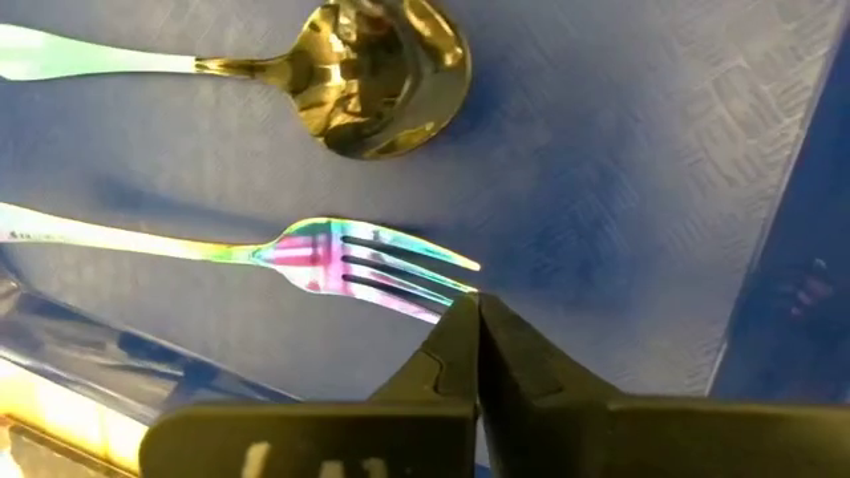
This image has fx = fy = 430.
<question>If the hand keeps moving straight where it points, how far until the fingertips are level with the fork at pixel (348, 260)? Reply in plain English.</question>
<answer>Approximately 25 mm.</answer>
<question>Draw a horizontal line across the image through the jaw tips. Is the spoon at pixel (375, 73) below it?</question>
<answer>No.</answer>
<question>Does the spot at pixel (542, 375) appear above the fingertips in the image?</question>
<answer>No.</answer>
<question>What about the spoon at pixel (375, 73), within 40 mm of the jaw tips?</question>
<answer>no</answer>
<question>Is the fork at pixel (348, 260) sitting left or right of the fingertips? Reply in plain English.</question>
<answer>Confirmed: left.</answer>
